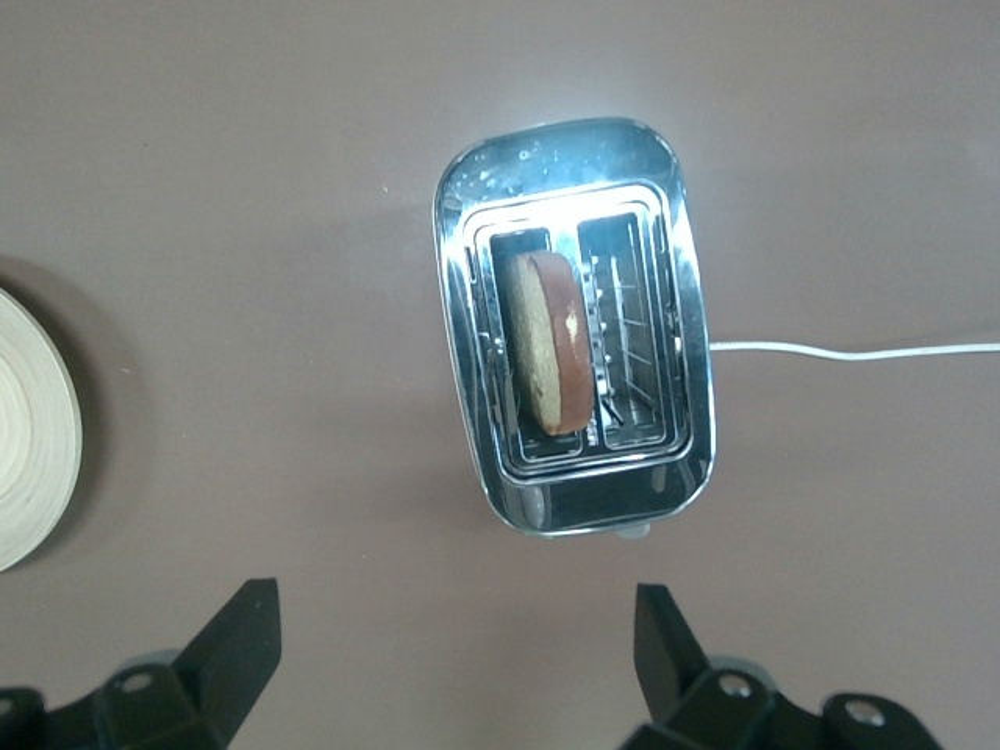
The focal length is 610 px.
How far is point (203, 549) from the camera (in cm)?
57.8
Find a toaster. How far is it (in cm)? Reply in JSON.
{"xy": [577, 153], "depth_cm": 34.7}
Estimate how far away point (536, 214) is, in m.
0.354
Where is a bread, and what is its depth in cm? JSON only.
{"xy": [550, 342], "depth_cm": 31.9}
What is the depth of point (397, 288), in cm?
54.0
